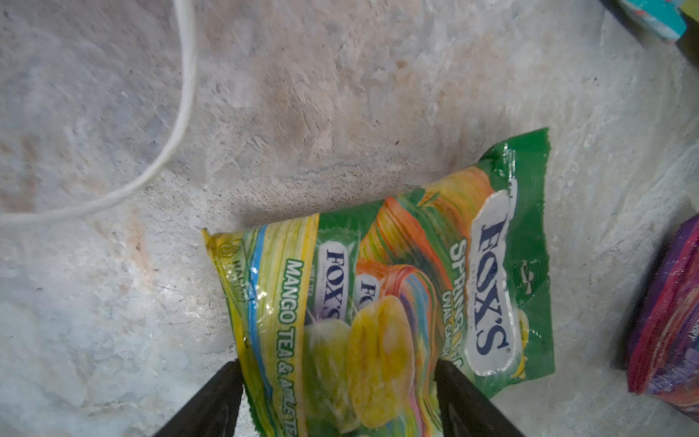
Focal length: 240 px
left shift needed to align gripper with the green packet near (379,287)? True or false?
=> false
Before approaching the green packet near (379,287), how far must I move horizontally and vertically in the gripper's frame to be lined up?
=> Move the gripper 1.4 cm right and 3.0 cm up.
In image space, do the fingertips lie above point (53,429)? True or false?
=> True.
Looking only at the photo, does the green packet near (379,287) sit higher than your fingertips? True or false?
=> True.
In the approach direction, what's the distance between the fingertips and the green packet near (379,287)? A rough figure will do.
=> Something like 1 centimeter.
